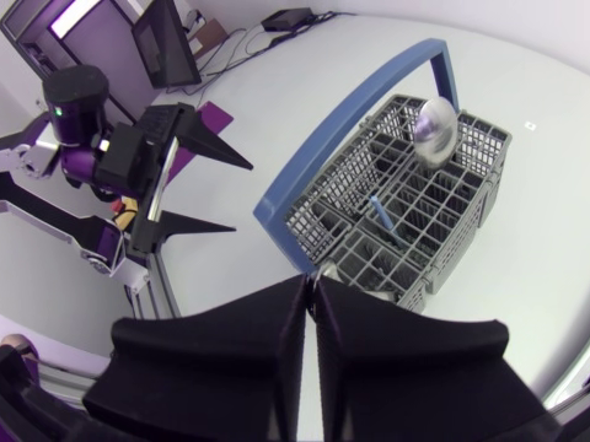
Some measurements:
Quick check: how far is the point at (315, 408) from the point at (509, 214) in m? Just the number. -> 0.328
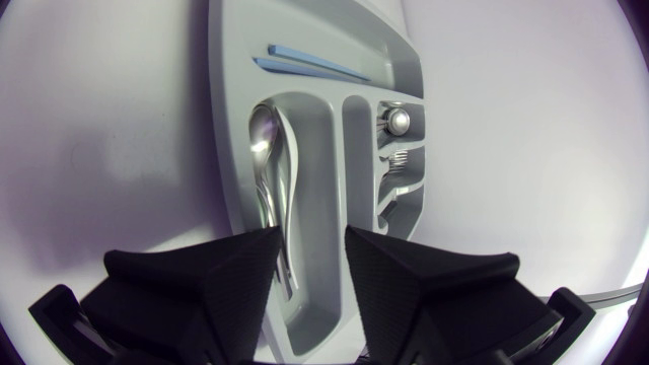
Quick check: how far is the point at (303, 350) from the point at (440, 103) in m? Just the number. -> 0.634
